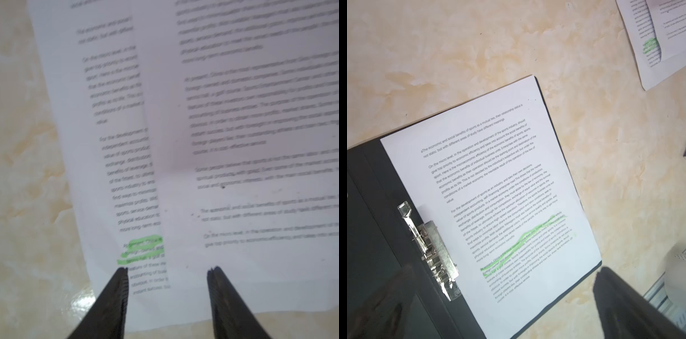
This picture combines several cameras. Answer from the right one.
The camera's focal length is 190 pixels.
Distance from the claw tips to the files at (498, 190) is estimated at 0.164 m.
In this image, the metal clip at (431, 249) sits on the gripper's left.
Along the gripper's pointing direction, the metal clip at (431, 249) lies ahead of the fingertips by 0.102 m.
